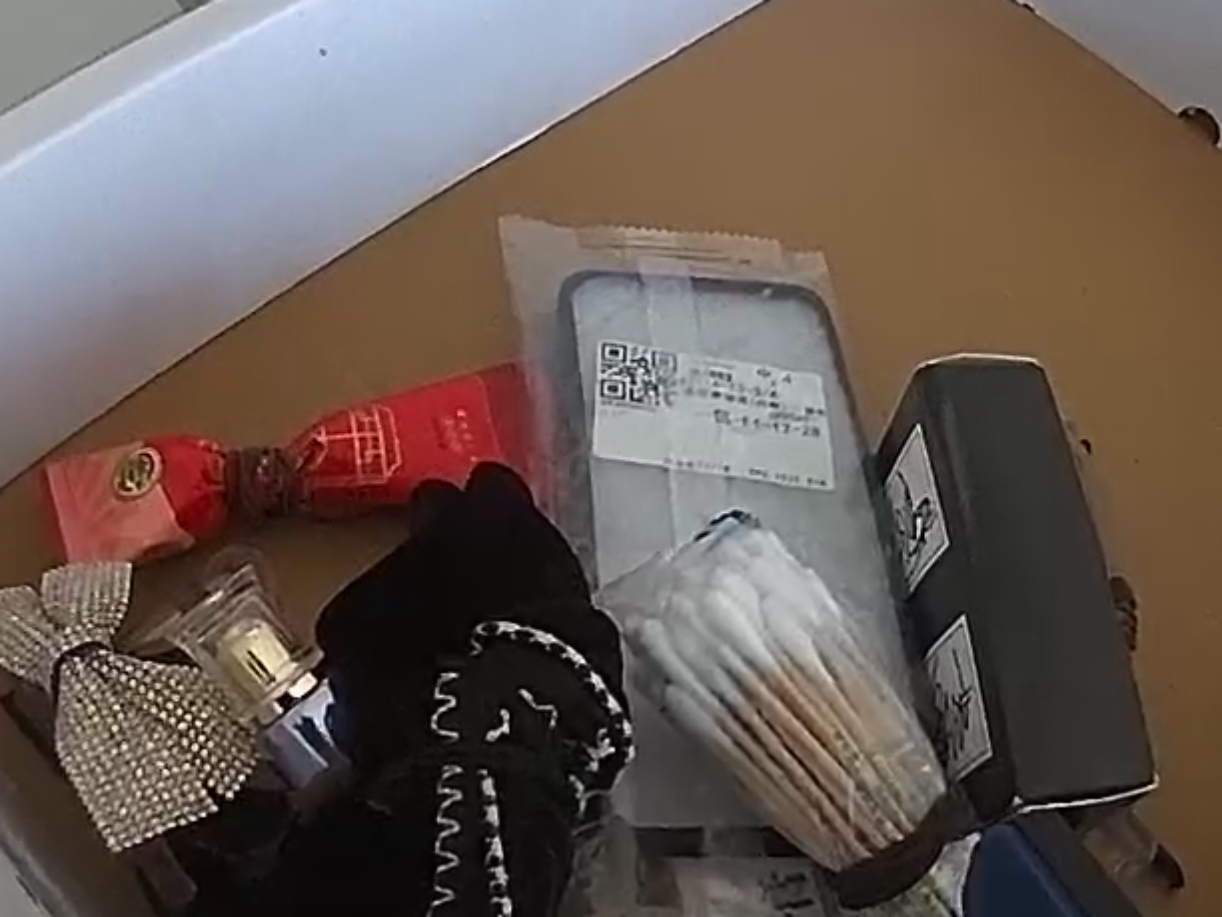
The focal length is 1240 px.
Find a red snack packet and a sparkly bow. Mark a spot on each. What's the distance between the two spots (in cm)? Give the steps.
Red snack packet: at (122, 504), depth ~ 26.9 cm
Sparkly bow: at (144, 740), depth ~ 21.0 cm
Offset across the image ~ 4.4 cm
Depth offset = 26.9 - 21.0 = 5.9 cm
Total distance = sqrt(offset across the image**2 + depth offset**2) = sqrt(4.4**2 + 5.9**2) = 7.4 cm
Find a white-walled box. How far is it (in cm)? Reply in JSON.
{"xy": [22, 280], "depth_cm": 25.3}
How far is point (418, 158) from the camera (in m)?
0.328
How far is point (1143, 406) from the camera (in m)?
0.321
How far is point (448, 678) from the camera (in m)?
0.196
